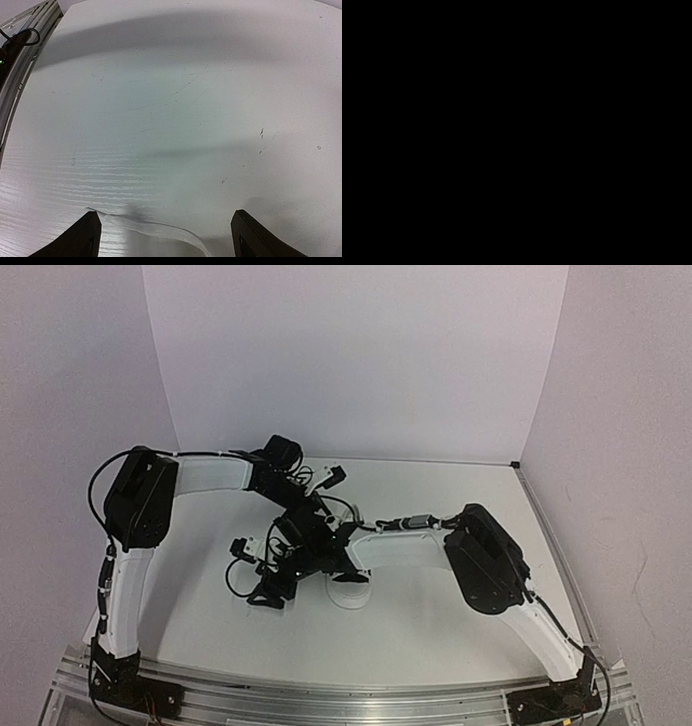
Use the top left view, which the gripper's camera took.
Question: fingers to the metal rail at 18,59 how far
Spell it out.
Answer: Twelve inches

